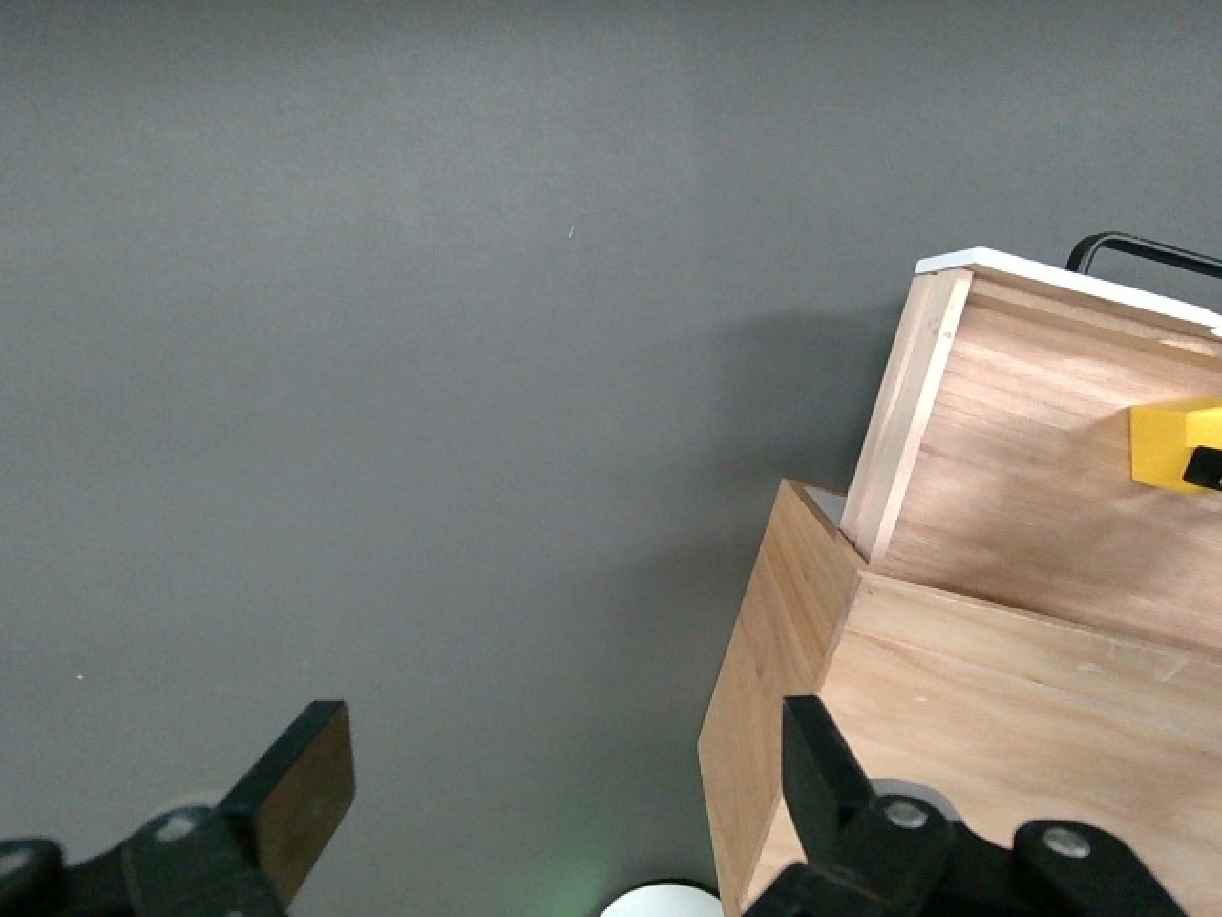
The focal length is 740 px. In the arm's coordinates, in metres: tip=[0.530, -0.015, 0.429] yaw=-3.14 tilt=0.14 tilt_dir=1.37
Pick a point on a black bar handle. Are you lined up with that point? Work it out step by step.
Black bar handle: at (1127, 243)
Spot straight below the gripper: (619, 423)
Offset right in the picture ≈ 0.300 m
Offset up in the picture ≈ 0.125 m
Picture right, in the arm's axes = (cos(yaw), sin(yaw)) = (cos(-3.14), sin(-3.14)) = (-1.000, -0.002)
Picture up, in the arm's axes = (-sin(yaw), cos(yaw)) = (0.002, -1.000)
Move = offset right × picture right + offset up × picture up = 0.300 × (-1.000, -0.002) + 0.125 × (0.002, -1.000) = (-0.300, -0.126) m
Goal = tip + move = (0.530, -0.015) + (-0.300, -0.126) = (0.230, -0.141) m
Distance to move = √((-0.300)² + (-0.126)²) = 0.325 m
Lined up (within 0.02 m)? 0.325 ≥ 0.02, so no
